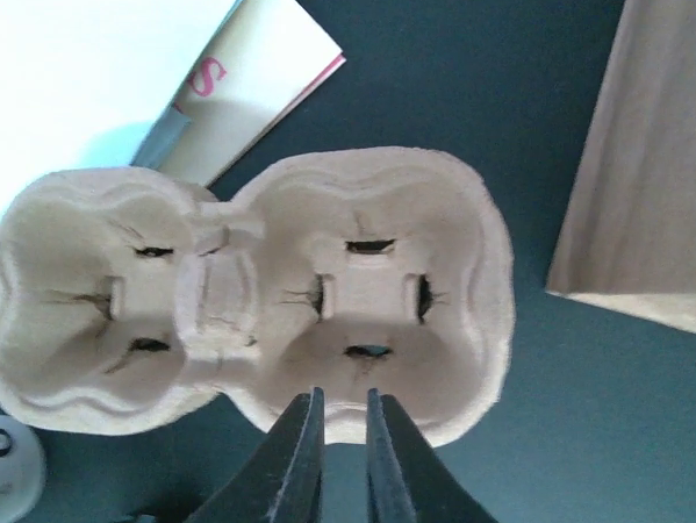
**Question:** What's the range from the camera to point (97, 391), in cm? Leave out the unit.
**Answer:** 18.9

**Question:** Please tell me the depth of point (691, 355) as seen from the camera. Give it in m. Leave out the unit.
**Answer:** 0.205

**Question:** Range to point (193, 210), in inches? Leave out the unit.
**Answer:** 6.9

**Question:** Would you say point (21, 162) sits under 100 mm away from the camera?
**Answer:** No.

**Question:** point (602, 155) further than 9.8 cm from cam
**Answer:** Yes.

